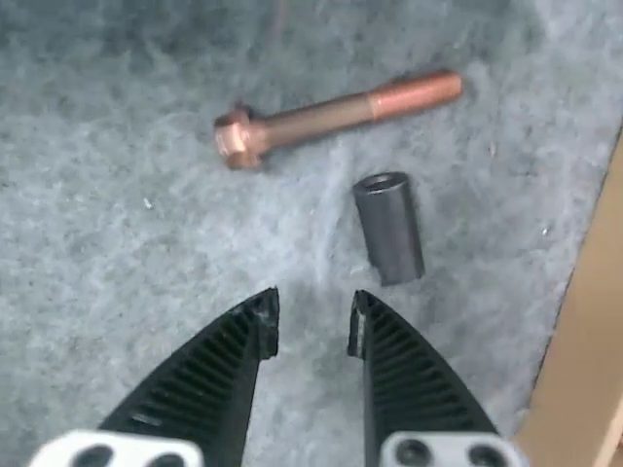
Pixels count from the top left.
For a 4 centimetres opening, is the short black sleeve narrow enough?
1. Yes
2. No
1
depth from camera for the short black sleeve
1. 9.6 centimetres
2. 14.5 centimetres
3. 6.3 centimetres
2
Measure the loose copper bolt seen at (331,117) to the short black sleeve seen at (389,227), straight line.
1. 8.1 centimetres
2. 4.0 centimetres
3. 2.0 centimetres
2
